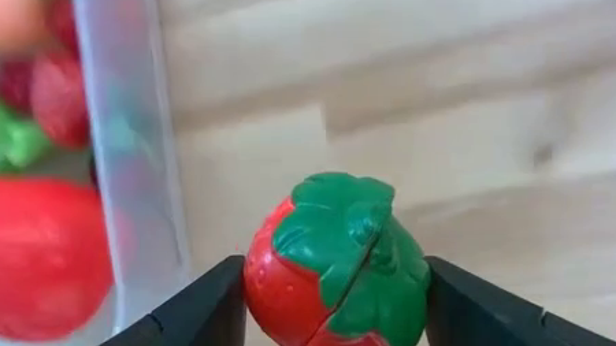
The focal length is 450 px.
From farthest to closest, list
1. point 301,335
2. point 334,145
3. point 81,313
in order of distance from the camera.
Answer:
point 334,145 > point 81,313 > point 301,335

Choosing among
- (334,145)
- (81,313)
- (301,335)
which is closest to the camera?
(301,335)

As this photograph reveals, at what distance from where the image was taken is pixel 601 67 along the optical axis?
15.6cm

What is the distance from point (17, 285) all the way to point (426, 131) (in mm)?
145

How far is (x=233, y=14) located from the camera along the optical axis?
0.176 metres

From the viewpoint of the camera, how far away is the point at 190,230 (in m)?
0.183

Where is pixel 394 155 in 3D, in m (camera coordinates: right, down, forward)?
(0.032, -0.006, 0.168)

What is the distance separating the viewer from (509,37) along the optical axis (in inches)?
6.31

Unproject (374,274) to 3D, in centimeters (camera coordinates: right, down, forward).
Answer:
(1.3, 2.0, 8.8)

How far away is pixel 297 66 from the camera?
0.173 m

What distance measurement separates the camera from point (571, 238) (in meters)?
0.158

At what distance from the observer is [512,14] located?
16.0cm

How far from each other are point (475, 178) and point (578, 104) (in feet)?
0.139

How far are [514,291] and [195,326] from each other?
0.440 ft

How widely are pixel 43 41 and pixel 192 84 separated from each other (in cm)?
5.3

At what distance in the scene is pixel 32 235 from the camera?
0.442ft

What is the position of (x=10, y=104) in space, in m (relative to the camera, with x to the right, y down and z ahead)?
(-0.110, -0.025, 0.164)

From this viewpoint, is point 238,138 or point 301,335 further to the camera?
point 238,138

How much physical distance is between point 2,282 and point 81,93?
0.064m

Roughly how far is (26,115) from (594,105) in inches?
7.97

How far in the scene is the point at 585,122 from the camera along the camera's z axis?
15.7cm

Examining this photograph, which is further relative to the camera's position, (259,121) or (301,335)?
(259,121)
